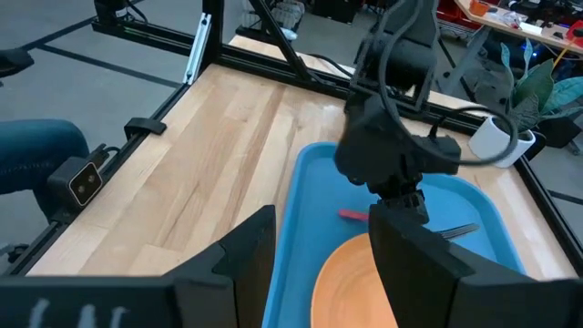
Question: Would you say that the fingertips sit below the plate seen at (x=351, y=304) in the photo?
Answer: no

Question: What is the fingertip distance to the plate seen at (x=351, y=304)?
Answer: roughly 274 millimetres

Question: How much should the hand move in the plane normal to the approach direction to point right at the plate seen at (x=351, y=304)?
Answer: 55 millimetres to the right, 212 millimetres down

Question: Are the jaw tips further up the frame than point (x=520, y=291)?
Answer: yes

